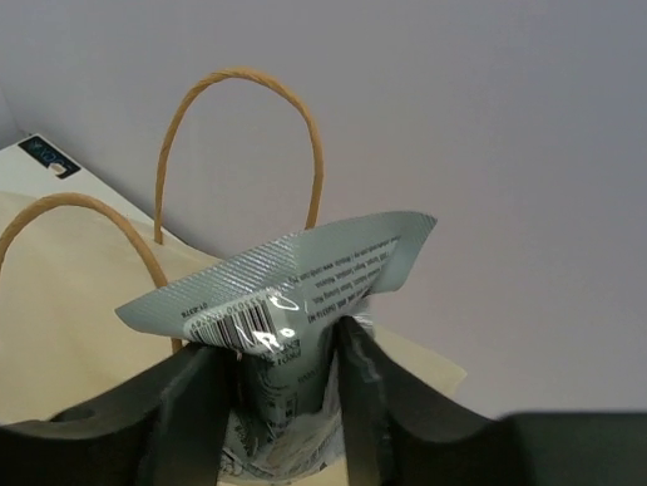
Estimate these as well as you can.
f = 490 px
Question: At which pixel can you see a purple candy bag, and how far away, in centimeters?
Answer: I don't see the purple candy bag anywhere in the frame.

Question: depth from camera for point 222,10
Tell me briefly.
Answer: From the viewpoint of this photo, point 222,10 is 40.8 cm away.

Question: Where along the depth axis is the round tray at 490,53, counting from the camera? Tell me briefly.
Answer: I can't answer that: there isn't a round tray in the photo.

